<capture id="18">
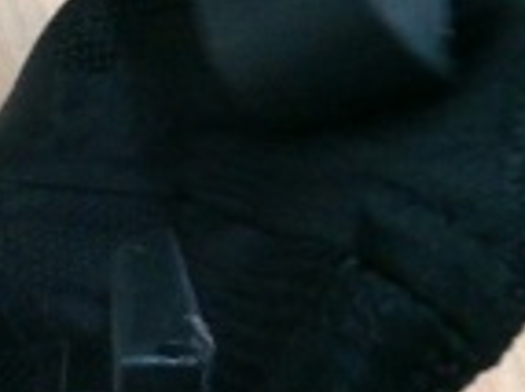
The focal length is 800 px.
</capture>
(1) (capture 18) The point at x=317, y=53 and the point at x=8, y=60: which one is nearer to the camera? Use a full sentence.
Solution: Between the point at x=317, y=53 and the point at x=8, y=60, the one more in the foreground is the point at x=317, y=53.
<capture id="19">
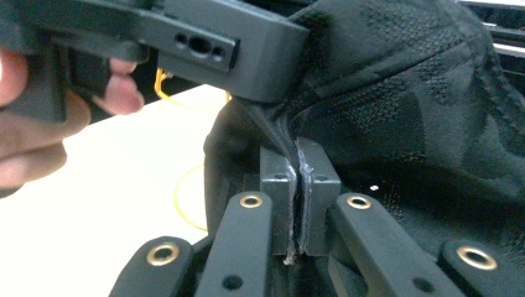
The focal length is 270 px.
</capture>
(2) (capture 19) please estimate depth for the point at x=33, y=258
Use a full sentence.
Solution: The camera sees the point at x=33, y=258 at a depth of 302 millimeters.
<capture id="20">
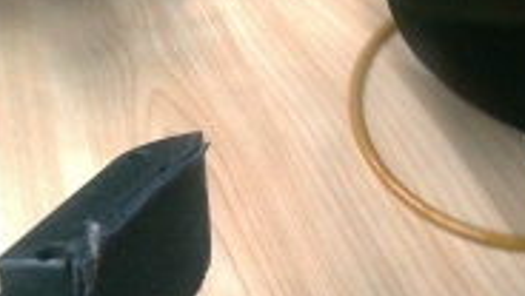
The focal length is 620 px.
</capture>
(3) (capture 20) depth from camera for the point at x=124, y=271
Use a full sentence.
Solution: The depth at the point at x=124, y=271 is 77 millimeters.
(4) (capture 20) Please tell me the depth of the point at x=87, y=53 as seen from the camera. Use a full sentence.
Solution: From the lens, the point at x=87, y=53 is about 332 millimeters away.
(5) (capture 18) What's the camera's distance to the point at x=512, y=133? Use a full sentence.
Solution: The depth at the point at x=512, y=133 is 73 millimeters.
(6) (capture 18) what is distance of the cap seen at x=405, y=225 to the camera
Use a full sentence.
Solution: Along the camera's viewing axis, the cap seen at x=405, y=225 is 72 millimeters out.
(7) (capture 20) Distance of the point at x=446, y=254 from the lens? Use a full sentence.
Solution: The distance from the camera to the point at x=446, y=254 comes out to 227 millimeters.
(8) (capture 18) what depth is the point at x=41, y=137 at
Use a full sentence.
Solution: The depth of the point at x=41, y=137 is 105 millimeters.
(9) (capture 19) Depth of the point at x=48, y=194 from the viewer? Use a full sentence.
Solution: The distance from the camera to the point at x=48, y=194 is 380 millimeters.
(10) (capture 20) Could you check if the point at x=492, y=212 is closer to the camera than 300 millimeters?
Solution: yes
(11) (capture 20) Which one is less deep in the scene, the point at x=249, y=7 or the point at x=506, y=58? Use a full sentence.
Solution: Depth-wise, of the point at x=249, y=7 and the point at x=506, y=58, the nearer is the point at x=506, y=58.
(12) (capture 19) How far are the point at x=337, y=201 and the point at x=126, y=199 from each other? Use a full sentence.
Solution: Measured in 3D, the distance from the point at x=337, y=201 to the point at x=126, y=199 is 383 millimeters.
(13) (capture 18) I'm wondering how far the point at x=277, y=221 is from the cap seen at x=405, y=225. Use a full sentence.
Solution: distance from the cap seen at x=405, y=225 to the point at x=277, y=221 is roughly 13 millimeters
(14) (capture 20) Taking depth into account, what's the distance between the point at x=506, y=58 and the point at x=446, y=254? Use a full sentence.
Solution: The vector from the point at x=506, y=58 to the point at x=446, y=254 has a length of 79 millimeters.
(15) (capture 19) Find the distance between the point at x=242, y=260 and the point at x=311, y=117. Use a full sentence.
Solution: Measured in 3D, the distance from the point at x=242, y=260 to the point at x=311, y=117 is 86 millimeters.
